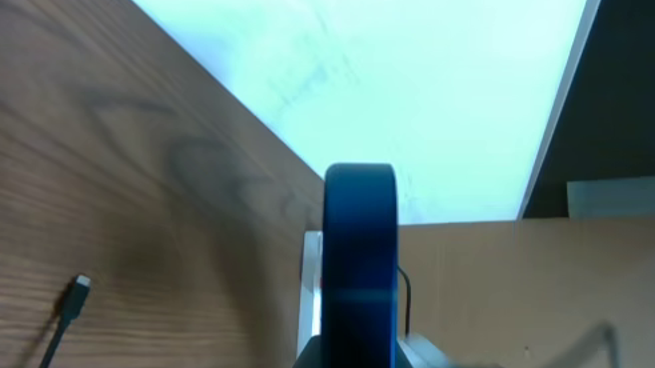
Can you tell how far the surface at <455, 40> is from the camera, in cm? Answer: Maybe 39.8 cm.
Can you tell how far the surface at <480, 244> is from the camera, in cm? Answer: Maybe 101.2 cm.
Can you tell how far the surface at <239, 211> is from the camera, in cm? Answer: Maybe 50.4 cm.
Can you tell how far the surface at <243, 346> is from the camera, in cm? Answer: Maybe 49.3 cm.
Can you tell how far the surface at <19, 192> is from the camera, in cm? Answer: Maybe 26.3 cm.
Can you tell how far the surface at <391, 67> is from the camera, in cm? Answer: Maybe 44.6 cm.
